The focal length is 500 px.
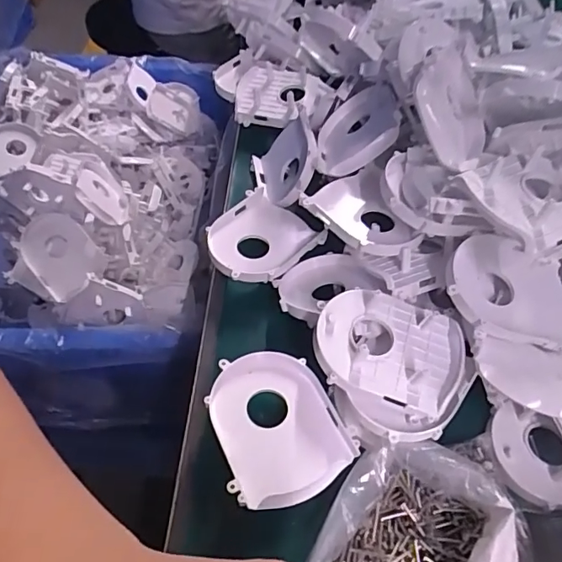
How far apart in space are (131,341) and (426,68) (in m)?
0.359

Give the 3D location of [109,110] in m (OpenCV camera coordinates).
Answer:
(-0.252, -0.251, 0.733)

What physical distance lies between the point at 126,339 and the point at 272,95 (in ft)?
0.887

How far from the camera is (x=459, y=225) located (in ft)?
0.980

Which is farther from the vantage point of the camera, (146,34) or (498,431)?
(146,34)

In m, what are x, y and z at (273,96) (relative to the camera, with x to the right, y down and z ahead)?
(-0.007, -0.166, 0.447)

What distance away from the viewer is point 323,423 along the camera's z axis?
28.4 cm

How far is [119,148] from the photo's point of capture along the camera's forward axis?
676mm

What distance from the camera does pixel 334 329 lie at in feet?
0.919

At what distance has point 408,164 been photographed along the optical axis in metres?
0.320

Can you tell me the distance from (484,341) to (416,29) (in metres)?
0.203

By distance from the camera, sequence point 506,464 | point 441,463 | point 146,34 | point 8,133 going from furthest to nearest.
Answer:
1. point 146,34
2. point 8,133
3. point 506,464
4. point 441,463

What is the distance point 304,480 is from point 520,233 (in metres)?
0.169

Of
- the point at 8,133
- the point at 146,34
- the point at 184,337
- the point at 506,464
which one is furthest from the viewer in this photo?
the point at 146,34

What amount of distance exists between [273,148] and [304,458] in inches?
10.39

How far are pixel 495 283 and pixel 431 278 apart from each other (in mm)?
40

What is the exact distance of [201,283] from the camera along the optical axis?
55.0 cm

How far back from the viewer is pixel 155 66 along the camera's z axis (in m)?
0.770

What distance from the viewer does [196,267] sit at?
565mm

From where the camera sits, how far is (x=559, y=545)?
25.3 cm

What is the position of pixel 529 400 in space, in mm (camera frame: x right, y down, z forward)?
(138, 66, 276)

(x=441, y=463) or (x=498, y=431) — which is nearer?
(x=441, y=463)

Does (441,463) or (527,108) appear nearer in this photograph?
(441,463)
